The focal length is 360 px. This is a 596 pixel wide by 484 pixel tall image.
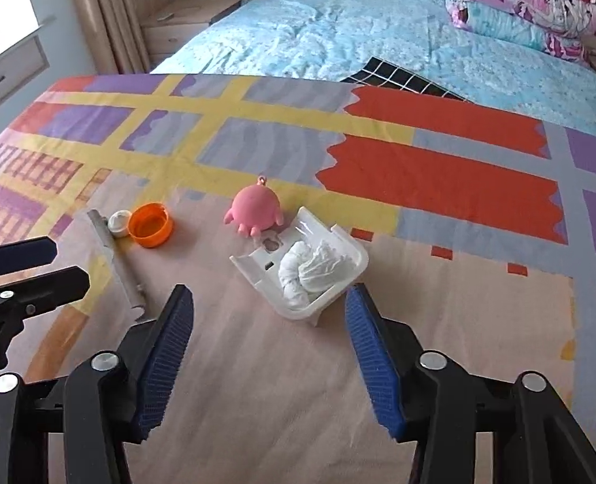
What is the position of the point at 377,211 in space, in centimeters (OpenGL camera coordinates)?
(5.1, 1.9, -22.2)

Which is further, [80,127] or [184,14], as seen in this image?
[184,14]

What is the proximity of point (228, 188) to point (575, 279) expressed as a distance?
0.25 meters

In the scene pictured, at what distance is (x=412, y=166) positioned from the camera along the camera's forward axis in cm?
24.2

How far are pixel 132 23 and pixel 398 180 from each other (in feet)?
6.04

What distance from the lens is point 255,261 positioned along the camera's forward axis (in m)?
0.20

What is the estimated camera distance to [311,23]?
1124 mm

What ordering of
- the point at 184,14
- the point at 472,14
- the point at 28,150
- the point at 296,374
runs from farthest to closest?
the point at 184,14 → the point at 472,14 → the point at 28,150 → the point at 296,374

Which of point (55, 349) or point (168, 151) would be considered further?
point (168, 151)

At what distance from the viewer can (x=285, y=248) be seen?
0.21 meters

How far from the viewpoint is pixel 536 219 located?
0.20 metres

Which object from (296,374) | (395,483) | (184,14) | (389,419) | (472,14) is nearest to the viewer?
(389,419)

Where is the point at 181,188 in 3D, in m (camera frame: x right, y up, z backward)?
(-0.086, 0.039, -0.250)

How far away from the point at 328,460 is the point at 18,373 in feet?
0.65

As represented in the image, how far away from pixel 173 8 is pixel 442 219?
205.5 centimetres

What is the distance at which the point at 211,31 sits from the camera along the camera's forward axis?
118.4 centimetres

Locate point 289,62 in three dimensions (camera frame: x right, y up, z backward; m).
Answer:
(-0.019, 0.503, -0.906)

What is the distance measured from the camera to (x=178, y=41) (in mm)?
1508

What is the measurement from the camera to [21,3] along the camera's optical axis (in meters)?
0.95

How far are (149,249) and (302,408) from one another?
13.9cm

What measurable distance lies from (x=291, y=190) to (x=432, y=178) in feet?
0.33

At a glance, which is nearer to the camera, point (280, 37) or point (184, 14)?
point (280, 37)

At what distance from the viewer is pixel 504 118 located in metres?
0.27
